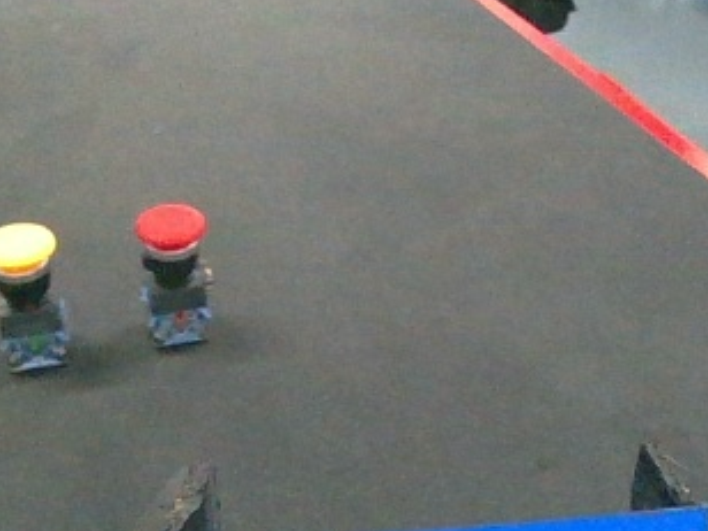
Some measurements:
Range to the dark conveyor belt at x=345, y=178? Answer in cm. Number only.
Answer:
73.7
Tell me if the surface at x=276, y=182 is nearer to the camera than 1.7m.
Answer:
Yes.
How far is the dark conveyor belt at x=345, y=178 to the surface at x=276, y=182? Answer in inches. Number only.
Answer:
2.2
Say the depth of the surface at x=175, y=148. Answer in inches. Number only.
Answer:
30.2
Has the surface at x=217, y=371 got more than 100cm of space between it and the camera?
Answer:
No.
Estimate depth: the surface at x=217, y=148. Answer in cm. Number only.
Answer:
77.1
